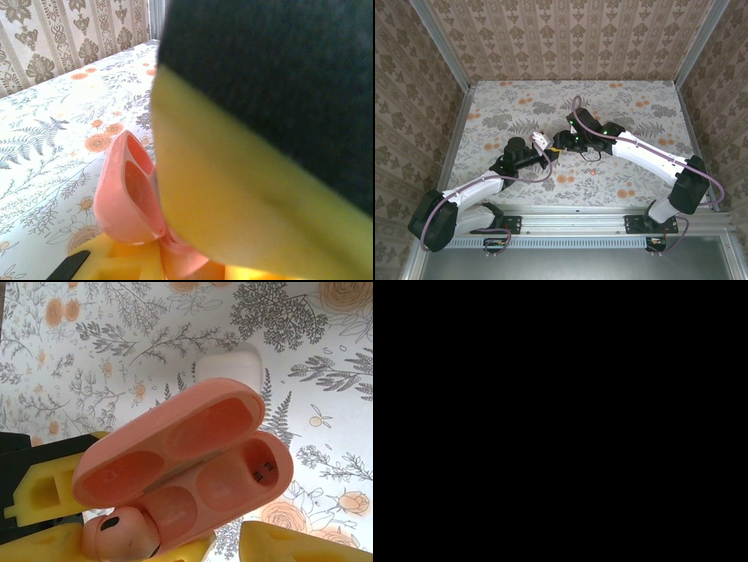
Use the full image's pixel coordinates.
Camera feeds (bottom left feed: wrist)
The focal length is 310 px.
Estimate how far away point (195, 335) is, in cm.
30.3
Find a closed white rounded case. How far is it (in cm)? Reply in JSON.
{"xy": [227, 365], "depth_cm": 26.5}
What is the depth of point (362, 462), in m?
0.224
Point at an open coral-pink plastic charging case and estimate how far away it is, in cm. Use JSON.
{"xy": [220, 458], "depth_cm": 9.1}
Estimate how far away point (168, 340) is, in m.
0.322
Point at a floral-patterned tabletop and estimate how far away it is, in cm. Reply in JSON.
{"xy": [346, 332], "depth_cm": 22.8}
